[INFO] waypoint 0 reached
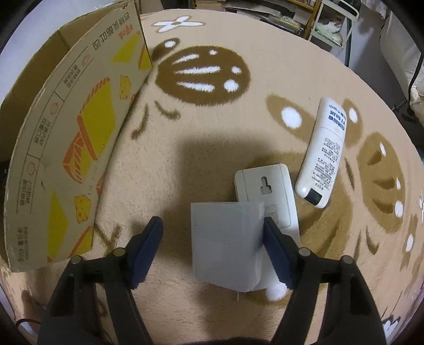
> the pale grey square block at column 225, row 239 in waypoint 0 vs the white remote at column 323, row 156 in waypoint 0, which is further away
white remote
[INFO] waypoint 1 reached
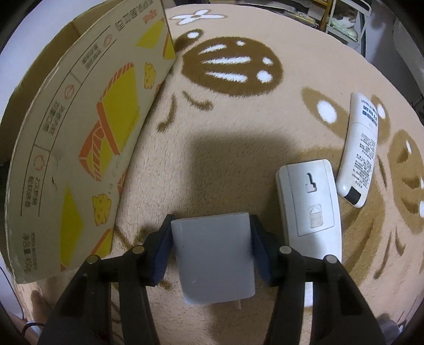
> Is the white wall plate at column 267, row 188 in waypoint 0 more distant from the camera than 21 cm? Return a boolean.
false
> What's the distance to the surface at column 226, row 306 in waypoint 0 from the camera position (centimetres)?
11.9
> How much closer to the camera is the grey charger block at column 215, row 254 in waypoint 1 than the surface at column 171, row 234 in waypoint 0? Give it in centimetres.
4.4
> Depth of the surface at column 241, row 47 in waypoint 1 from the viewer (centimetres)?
15.6
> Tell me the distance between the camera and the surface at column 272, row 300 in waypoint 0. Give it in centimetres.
11.8
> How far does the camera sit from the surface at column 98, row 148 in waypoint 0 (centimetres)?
12.5
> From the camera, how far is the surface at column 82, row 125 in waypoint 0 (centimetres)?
9.5
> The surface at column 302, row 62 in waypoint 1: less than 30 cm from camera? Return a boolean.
true
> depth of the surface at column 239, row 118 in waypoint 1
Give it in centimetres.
13.6
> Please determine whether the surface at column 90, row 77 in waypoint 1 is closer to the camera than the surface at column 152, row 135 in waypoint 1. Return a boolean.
true
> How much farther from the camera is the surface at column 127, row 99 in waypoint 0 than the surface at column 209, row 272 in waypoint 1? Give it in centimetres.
6.3
